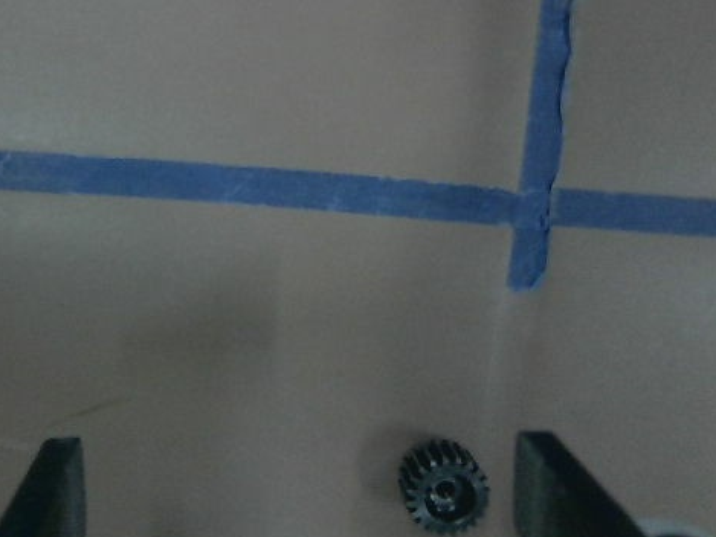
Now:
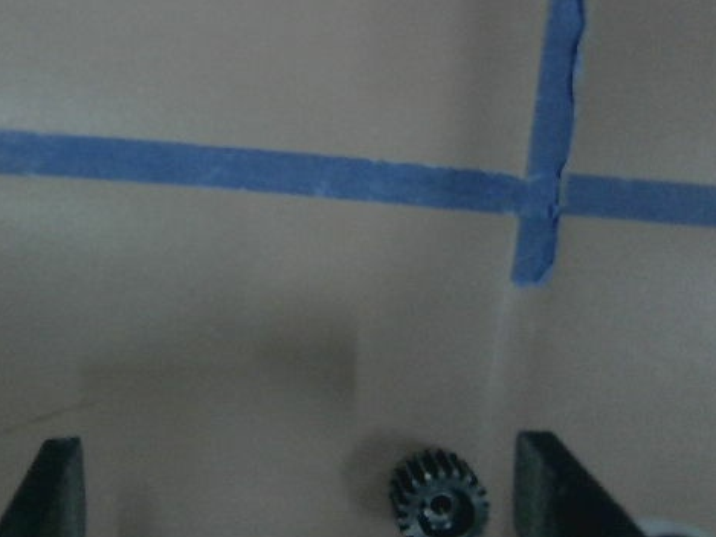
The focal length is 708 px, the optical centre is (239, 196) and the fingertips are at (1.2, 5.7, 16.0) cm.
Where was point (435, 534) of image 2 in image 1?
[440, 516]
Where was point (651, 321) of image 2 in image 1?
[635, 323]
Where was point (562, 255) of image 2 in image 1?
[553, 263]
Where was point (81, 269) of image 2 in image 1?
[117, 278]
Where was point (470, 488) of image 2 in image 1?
[472, 474]
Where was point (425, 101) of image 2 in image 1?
[427, 124]
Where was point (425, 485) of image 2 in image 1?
[431, 471]
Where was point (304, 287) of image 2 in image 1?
[319, 293]
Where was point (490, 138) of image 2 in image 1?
[486, 156]
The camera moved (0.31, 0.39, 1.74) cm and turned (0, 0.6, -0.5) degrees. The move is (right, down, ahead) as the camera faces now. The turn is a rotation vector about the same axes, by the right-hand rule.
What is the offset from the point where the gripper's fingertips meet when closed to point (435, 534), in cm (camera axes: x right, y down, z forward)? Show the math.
In image 1: (440, 516)
Lens distortion: small
Corrected for the turn = (440, 516) rotated by (0, -0.6, 0.5) degrees = (429, 517)
Shift in y = 517 − 534 = -17 px
Pixels from centre = 517 − 196 = 321 px
Depth = (focal length × move down − pixels from centre × move ahead) ÷ shift = (708 × 0.39 − 321 × 1.74) ÷ (-17) = (276.12 − 558.54) ÷ (-17) = -282.42 ÷ (-17) = 16.6 cm
Right of the camera = (x − centre x) × depth ÷ focal length = (435 − 239) × 16.6 ÷ 708 = 4.6 cm
Down from the camera = (y − centre y) × depth ÷ focal length = (534 − 196) × 16.6 ÷ 708 = 7.9 cm
From the fingertips = (right, down, depth) − fingertips = (4.6, 7.9, 16.6) − (1.2, 5.7, 16.0) = (3.4, 2.2, 0.6) cm
Between the fingers? no
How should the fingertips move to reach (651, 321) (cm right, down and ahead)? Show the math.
In image 1: (635, 323)
Lens distortion: small
Corrected for the turn = (635, 323) rotated by (0, -0.6, 0.5) degrees = (624, 326)
Shift in x = 624 − 651 = -27 px
Pixels from centre = 624 − 239 = 385 px
Depth = (focal length × move right − pixels from centre × move ahead) ÷ shift = (708 × 0.31 − 385 × 1.74) ÷ (-27) = (219.48 − 669.9) ÷ (-27) = -450.42 ÷ (-27) = 16.7 cm
Right of the camera = (x − centre x) × depth ÷ focal length = (651 − 239) × 16.7 ÷ 708 = 9.7 cm
Down from the camera = (y − centre y) × depth ÷ focal length = (321 − 196) × 16.7 ÷ 708 = 2.9 cm
From the fingertips = (right, down, depth) − fingertips = (9.7, 2.9, 16.7) − (1.2, 5.7, 16.0) = (8.5, -2.8, 0.7) cm
Between the fingers? no
